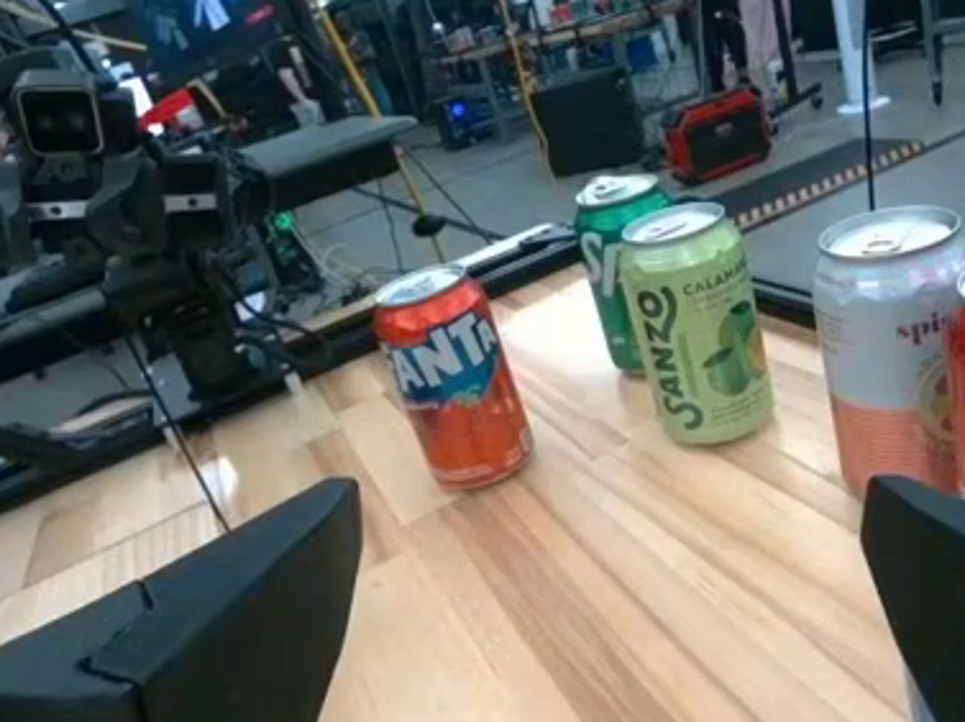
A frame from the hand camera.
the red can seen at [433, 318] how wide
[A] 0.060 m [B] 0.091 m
A
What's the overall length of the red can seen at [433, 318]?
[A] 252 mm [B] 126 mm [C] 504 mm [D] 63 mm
B
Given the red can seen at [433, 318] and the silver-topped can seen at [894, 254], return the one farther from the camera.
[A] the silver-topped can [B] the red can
B
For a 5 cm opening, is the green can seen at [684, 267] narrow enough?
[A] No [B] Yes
A
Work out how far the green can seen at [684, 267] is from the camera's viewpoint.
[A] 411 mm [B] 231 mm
A
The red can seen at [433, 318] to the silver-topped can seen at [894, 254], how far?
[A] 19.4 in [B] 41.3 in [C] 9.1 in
C
